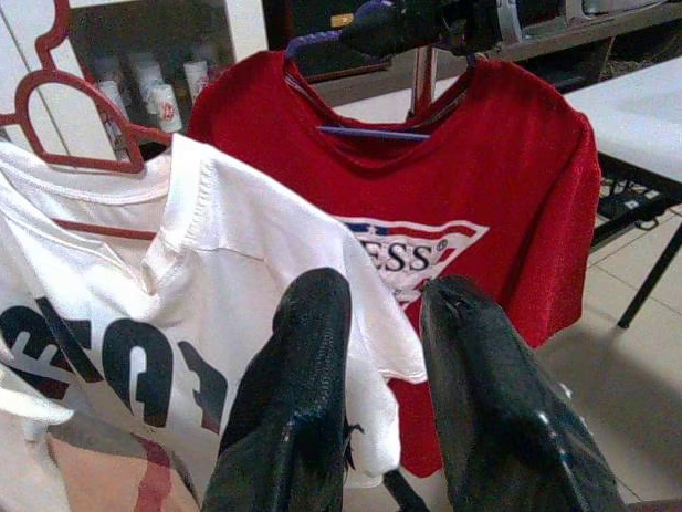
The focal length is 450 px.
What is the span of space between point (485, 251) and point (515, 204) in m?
0.059

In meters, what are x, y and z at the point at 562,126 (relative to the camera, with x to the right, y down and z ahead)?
(0.182, -0.106, 0.366)

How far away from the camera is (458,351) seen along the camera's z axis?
0.072 meters

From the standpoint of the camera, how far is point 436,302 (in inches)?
3.44

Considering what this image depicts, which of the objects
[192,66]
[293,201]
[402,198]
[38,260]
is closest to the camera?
[293,201]

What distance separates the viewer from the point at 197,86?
0.893m

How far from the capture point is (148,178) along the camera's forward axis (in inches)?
11.55

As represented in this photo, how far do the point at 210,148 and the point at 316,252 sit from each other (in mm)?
90

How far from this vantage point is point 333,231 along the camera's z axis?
280mm

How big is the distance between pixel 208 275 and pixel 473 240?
0.855 feet

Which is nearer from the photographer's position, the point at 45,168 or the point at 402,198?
the point at 45,168

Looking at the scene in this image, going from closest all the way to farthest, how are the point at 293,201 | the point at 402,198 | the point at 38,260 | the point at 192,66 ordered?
the point at 293,201 < the point at 38,260 < the point at 402,198 < the point at 192,66

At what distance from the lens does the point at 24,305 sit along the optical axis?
1.252ft

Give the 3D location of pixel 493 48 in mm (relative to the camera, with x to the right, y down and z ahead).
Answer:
(102, -139, 298)

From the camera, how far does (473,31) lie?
29.0 centimetres

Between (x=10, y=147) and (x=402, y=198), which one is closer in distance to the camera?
(x=10, y=147)

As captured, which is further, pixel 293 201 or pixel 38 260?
pixel 38 260

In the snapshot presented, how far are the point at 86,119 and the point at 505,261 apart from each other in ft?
2.211

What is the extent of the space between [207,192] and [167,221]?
1.34 inches

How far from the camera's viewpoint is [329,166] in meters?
0.421

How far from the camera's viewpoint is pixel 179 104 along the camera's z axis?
90.0 centimetres

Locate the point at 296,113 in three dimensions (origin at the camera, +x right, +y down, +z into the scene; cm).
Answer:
(-3.9, -12.5, 39.7)
